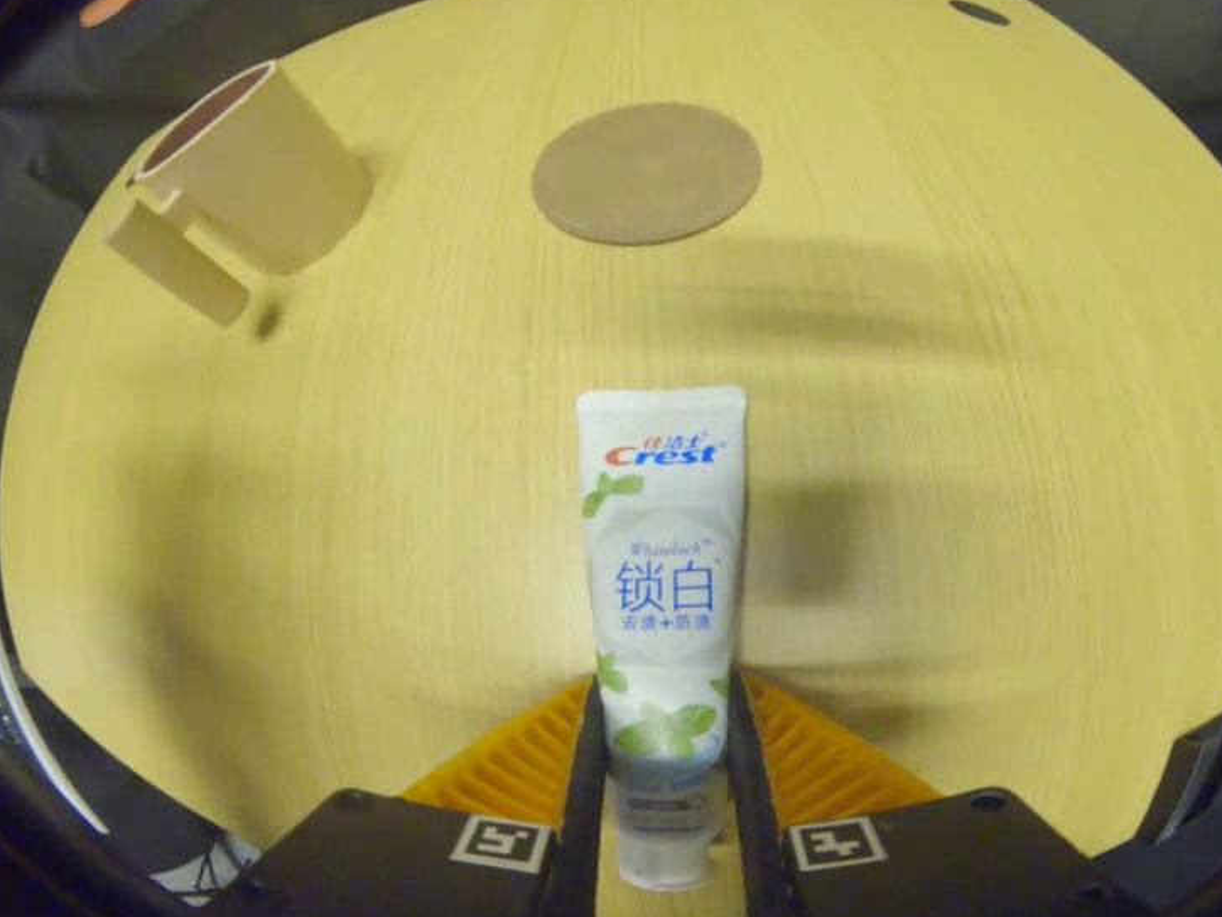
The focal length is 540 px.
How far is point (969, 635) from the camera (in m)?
0.144
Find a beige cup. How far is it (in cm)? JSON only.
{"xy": [287, 183], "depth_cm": 15.1}
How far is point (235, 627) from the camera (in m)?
0.162
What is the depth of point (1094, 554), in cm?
14.8
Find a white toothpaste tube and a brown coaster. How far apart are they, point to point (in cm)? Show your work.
White toothpaste tube: pixel (677, 664), depth ≈ 11.5 cm
Brown coaster: pixel (647, 169), depth ≈ 19.0 cm
Gap in the image plane ≈ 18.2 cm
Depth gap = 19.0 − 11.5 = 7.5 cm
Distance = √(gap in the image plane² + depth gap²) = √(18.2² + 7.5²) = 19.7 cm
